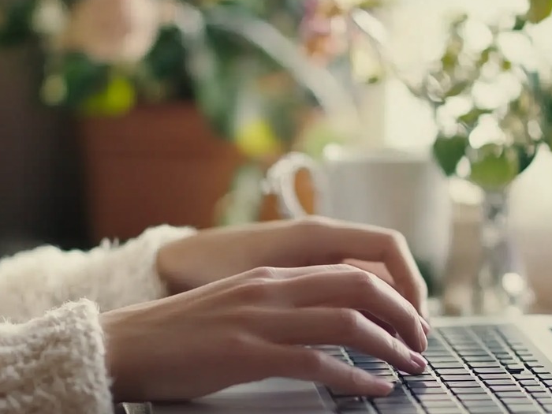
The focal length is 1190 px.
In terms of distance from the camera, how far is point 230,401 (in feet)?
2.14

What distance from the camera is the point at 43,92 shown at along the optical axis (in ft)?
6.05

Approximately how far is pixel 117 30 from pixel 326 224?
0.79 m

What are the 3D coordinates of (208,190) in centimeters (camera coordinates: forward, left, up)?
(176, 10, 2)

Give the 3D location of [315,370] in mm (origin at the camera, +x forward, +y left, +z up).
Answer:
(630, -21, -86)

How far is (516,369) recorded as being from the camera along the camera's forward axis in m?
0.76

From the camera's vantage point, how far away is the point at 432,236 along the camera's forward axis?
117 centimetres

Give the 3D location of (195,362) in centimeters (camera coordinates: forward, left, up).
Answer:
(63, 4, -8)

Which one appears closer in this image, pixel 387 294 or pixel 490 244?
pixel 387 294

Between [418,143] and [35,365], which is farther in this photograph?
[418,143]

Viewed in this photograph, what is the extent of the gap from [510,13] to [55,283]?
1.56ft

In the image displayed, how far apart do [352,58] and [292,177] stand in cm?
16

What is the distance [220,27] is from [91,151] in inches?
10.9

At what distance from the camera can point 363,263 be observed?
934 millimetres

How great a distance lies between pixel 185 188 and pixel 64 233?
470mm

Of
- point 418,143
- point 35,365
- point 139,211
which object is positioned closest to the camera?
point 35,365

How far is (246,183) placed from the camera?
1594 millimetres

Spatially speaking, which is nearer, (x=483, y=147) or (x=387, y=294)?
(x=387, y=294)

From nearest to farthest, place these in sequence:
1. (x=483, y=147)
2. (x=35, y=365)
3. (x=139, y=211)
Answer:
(x=35, y=365) < (x=483, y=147) < (x=139, y=211)

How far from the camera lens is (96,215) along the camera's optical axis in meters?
1.85

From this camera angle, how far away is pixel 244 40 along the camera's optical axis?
1.76 metres

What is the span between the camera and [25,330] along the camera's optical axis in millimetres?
628

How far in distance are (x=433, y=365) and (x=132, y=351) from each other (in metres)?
0.22
